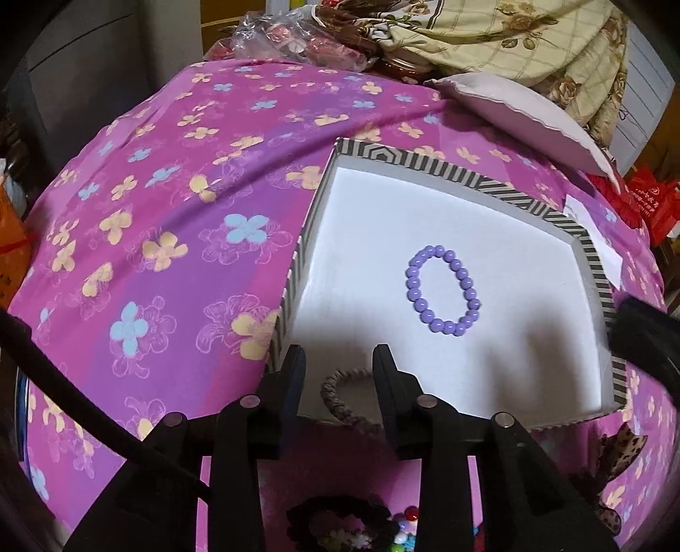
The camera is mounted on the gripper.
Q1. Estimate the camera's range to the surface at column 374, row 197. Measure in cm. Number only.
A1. 23.0

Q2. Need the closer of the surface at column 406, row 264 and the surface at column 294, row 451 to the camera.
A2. surface at column 294, row 451

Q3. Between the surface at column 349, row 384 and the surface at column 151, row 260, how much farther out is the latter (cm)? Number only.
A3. 2.6

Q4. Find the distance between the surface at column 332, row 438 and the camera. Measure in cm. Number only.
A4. 13.7

